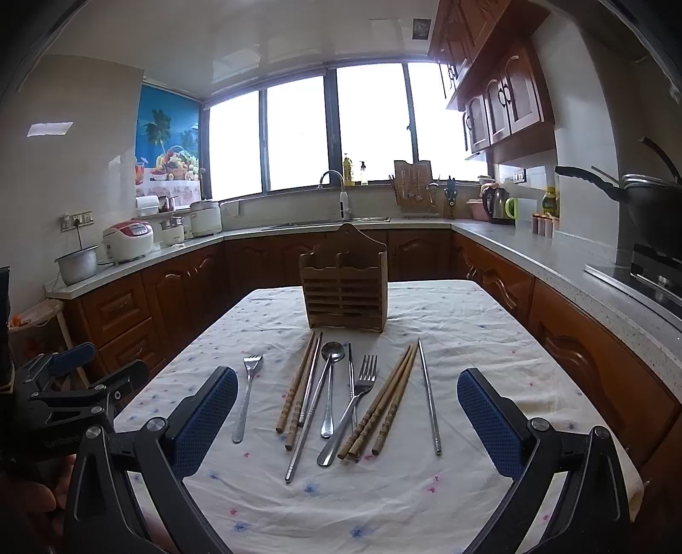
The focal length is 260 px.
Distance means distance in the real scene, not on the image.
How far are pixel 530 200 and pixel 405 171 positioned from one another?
0.930 m

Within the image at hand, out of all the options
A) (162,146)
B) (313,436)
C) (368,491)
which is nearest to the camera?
(368,491)

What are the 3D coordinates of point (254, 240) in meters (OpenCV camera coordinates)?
(-0.573, -0.328, 1.552)

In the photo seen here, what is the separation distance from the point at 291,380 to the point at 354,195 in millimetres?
1781

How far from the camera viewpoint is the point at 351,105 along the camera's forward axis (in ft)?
5.962

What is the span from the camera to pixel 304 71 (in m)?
1.711

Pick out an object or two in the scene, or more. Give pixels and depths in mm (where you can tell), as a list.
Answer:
- spoon [330, 383]: 332 mm
- grey counter [532, 252]
- white flowered cloth [383, 489]: 178 mm
- wooden utensil holder [346, 293]: 454 mm
- lone fork [247, 393]: 315 mm

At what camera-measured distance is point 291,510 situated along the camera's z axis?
0.525 ft

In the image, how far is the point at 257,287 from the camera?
166.7 cm

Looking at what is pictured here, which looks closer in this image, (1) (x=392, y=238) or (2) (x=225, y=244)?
(1) (x=392, y=238)

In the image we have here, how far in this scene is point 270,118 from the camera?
195.0 cm

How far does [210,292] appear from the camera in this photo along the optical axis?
58.51 inches

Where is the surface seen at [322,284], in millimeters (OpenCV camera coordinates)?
(-43, -15, 461)

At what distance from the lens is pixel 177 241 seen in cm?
148.4

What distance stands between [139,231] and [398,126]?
2.004m

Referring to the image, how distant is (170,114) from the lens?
1511mm

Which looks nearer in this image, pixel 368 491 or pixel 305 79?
pixel 368 491

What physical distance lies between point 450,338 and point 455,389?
130mm
